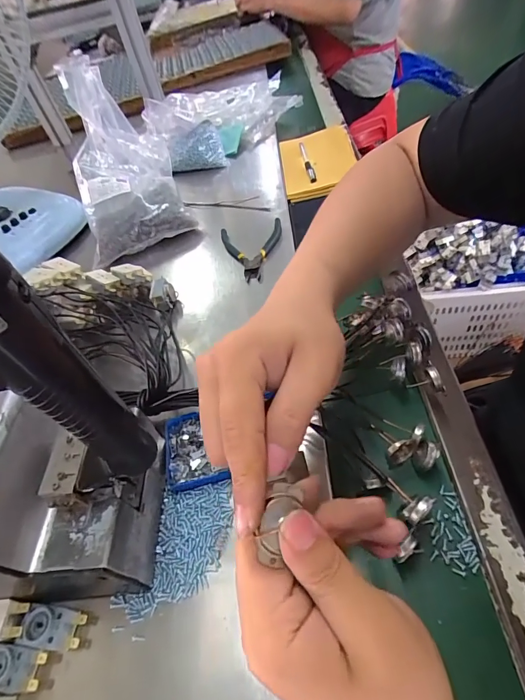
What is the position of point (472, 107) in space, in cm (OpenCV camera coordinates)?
(16.0, -18.4, 29.9)

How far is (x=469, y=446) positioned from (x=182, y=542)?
265 mm

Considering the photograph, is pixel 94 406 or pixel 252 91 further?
pixel 252 91

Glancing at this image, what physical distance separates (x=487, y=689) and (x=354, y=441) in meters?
0.181

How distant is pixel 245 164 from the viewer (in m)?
0.779

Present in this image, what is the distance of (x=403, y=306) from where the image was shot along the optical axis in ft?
1.278

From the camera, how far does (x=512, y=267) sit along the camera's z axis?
3.471 ft

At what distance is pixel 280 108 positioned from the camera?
2.819ft

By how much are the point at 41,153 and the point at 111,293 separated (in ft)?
2.557

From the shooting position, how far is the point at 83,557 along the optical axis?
26.0 cm

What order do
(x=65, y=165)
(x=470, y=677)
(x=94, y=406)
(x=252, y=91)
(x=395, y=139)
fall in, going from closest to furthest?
(x=94, y=406) < (x=470, y=677) < (x=395, y=139) < (x=252, y=91) < (x=65, y=165)

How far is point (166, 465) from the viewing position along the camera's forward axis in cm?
36.8

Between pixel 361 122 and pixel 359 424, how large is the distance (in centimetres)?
160.5

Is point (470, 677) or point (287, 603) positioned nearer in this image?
point (287, 603)

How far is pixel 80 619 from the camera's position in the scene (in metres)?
0.302

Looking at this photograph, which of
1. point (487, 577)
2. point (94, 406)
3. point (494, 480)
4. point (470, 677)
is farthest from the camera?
point (494, 480)

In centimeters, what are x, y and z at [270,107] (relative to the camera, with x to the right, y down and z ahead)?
(1.8, -51.5, 83.6)

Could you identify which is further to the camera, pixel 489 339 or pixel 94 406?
pixel 489 339

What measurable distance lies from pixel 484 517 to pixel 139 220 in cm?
56.6

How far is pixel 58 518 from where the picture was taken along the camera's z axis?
0.278m

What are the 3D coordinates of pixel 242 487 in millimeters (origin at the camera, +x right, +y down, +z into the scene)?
(-9, 61, 175)

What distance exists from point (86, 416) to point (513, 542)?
321 mm

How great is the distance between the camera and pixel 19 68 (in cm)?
83.6
